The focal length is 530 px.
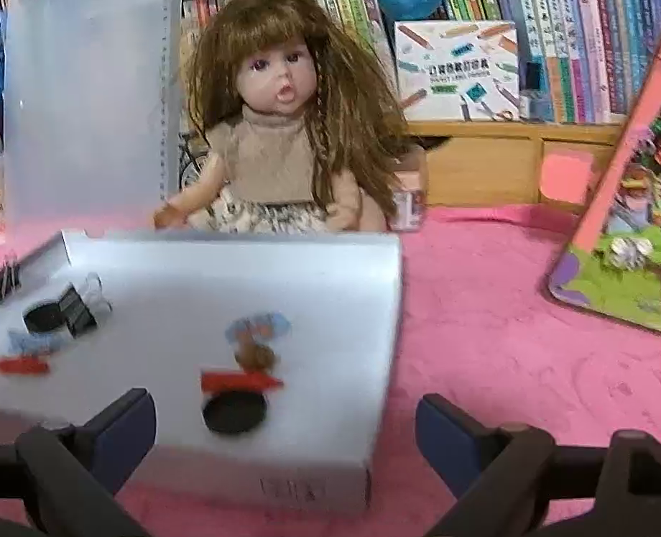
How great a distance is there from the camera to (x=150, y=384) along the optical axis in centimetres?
29.6

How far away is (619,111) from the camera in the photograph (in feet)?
1.60

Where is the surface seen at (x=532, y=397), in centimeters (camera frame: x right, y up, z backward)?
(11.2, -7.1, -27.5)

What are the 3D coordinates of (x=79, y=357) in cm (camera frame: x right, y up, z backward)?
(-16.3, -5.8, -31.9)

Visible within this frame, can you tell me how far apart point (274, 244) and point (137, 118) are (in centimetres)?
19.7

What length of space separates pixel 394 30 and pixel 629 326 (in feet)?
1.11

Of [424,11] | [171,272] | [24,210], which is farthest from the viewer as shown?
[24,210]

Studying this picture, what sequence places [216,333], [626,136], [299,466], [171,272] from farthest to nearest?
1. [171,272]
2. [216,333]
3. [626,136]
4. [299,466]

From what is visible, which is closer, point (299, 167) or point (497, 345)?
point (497, 345)

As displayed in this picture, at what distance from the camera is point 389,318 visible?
0.35 meters

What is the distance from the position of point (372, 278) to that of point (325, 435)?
0.16m

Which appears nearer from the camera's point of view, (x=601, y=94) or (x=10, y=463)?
(x=10, y=463)

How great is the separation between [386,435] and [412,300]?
0.14 metres

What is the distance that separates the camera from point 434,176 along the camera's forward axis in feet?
1.67

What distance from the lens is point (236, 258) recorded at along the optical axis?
1.353 ft

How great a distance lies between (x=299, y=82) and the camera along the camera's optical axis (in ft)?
1.35

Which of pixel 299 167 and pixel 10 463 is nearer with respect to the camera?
pixel 10 463

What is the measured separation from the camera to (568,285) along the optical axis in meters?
0.35

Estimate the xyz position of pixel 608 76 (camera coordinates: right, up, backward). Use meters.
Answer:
(0.289, 0.196, -0.473)

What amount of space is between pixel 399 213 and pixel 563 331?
0.19 m

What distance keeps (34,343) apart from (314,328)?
189 mm

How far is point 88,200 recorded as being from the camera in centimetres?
49.2

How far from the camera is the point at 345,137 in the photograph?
16.99 inches
